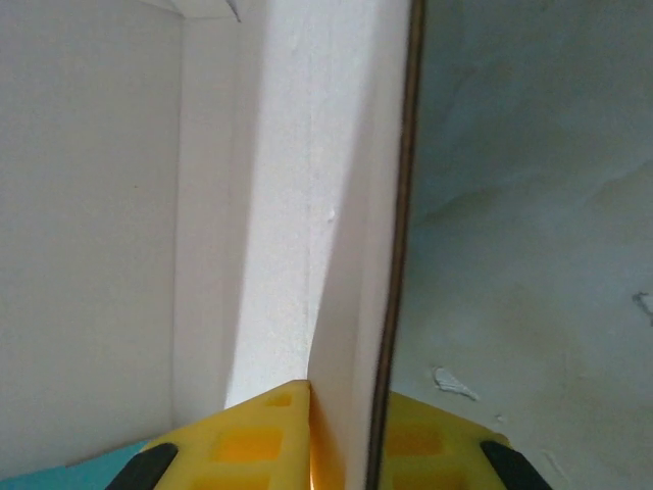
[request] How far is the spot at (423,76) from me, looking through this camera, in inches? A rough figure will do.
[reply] Roughly 4 in.
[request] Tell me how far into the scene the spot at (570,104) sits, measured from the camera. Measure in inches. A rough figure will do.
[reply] Depth: 3 in.
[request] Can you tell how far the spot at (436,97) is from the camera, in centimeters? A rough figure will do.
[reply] 11 cm from the camera.
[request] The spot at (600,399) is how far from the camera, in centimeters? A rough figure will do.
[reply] Looks like 8 cm.
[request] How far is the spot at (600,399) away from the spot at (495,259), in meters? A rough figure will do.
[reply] My estimate is 0.04 m.
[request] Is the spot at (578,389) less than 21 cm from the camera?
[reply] yes
